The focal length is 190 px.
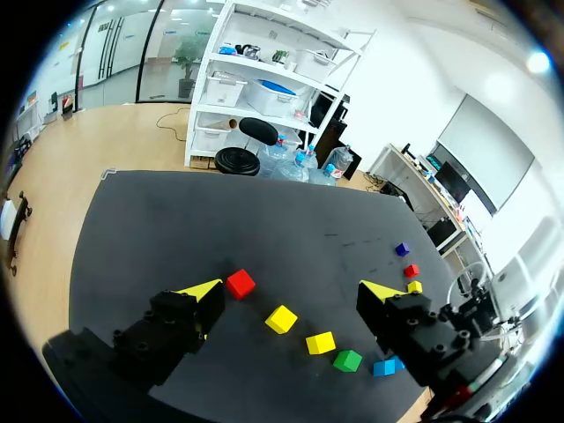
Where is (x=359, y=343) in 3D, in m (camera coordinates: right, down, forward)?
(0.129, 0.237, 0.266)

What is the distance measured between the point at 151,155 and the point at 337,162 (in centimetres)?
204.5

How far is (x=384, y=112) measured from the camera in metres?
2.007

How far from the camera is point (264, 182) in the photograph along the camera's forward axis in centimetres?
45.9

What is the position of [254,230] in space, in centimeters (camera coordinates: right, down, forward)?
(-6.9, 2.9, 35.0)

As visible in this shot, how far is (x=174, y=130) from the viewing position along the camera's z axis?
171.1 centimetres

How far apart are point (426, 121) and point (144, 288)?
3.503 m

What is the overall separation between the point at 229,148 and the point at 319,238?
3.475 ft

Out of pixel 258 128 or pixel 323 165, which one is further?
pixel 323 165

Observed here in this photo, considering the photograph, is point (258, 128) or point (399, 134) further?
point (399, 134)

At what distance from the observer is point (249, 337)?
218 mm

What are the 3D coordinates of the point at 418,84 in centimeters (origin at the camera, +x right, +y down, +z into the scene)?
(178.6, -183.3, 162.7)

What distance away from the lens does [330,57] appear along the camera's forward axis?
4.454ft

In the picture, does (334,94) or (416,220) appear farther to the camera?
(334,94)

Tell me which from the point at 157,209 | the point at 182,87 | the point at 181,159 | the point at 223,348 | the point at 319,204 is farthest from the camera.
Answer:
the point at 182,87

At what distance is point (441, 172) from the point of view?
2.022 m

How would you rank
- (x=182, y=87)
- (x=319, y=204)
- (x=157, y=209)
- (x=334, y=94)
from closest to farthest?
(x=157, y=209), (x=319, y=204), (x=334, y=94), (x=182, y=87)

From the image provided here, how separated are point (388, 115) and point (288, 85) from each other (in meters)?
1.474

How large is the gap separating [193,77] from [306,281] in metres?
3.315

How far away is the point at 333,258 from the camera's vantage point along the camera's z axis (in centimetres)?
38.3

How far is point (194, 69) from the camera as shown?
1.949 m

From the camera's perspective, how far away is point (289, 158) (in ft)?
4.591

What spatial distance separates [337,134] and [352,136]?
0.587 metres
